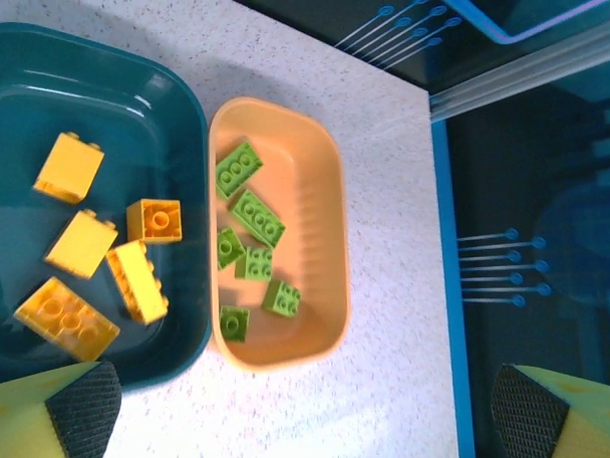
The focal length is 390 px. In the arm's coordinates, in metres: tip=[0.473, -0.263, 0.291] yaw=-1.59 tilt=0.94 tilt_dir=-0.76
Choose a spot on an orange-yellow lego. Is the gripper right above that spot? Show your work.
Orange-yellow lego: at (55, 313)
Spot straight below the gripper: (71, 330)
Error right in the image: about -0.010 m
Error up in the image: about 0.011 m
Image right, in the arm's axes = (cos(yaw), sin(yaw)) = (cos(-1.59), sin(-1.59)) = (-0.019, -1.000)
Image up, in the arm's axes = (-sin(yaw), cos(yaw)) = (1.000, -0.019)
Move = error right * image right + error up * image up = -0.010 * (-0.019, -1.000) + 0.011 * (1.000, -0.019) = (0.011, 0.010) m
Goal = tip + move = (0.473, -0.263) + (0.011, 0.010) = (0.484, -0.253) m
Distance to move = sqrt(0.011^2 + 0.010^2) = 0.015 m
Lined up (within 0.02 m)? 0.015 < 0.02, so yes
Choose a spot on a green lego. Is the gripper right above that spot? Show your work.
Green lego: at (241, 165)
Spot straight below the gripper: (71, 330)
Error right in the image: about 0.141 m
Error up in the image: about 0.160 m
Image right, in the arm's axes = (cos(yaw), sin(yaw)) = (cos(-1.59), sin(-1.59)) = (-0.019, -1.000)
Image up, in the arm's axes = (-sin(yaw), cos(yaw)) = (1.000, -0.019)
Move = error right * image right + error up * image up = 0.141 * (-0.019, -1.000) + 0.160 * (1.000, -0.019) = (0.157, -0.144) m
Goal = tip + move = (0.473, -0.263) + (0.157, -0.144) = (0.630, -0.407) m
Distance to move = sqrt(0.157^2 + (-0.144)^2) = 0.213 m
Lined up (within 0.02 m)? 0.213 >= 0.02, so no
